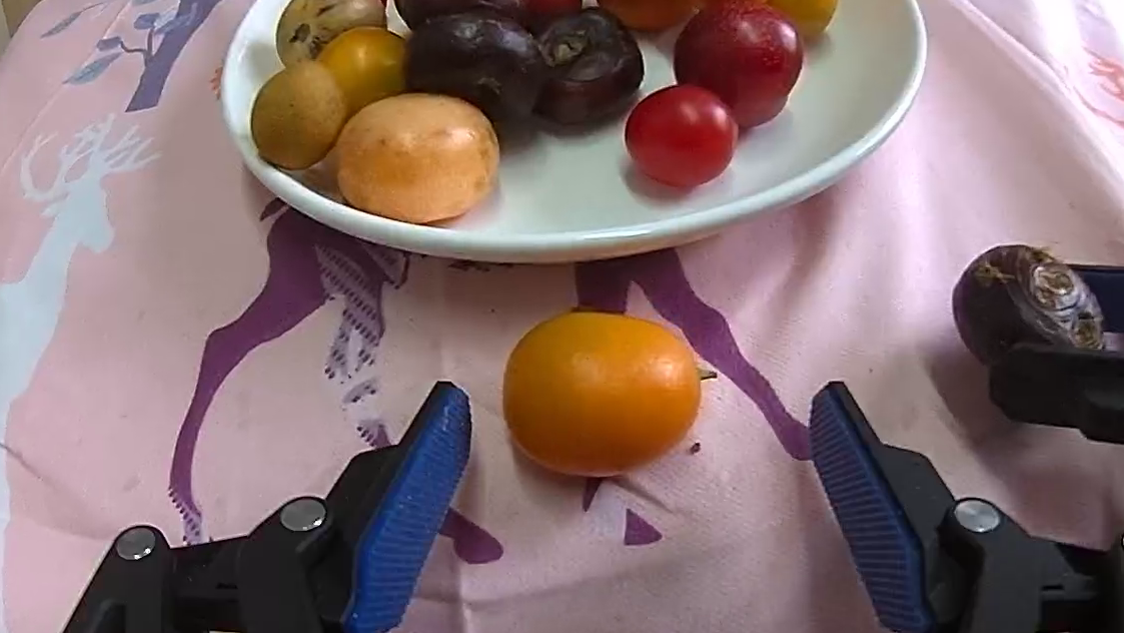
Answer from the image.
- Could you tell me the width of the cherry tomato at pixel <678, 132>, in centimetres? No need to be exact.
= 3
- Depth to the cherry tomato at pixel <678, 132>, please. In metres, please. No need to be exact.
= 0.16
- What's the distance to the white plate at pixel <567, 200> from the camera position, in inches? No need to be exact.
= 7
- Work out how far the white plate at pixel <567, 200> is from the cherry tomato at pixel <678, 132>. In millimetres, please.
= 37
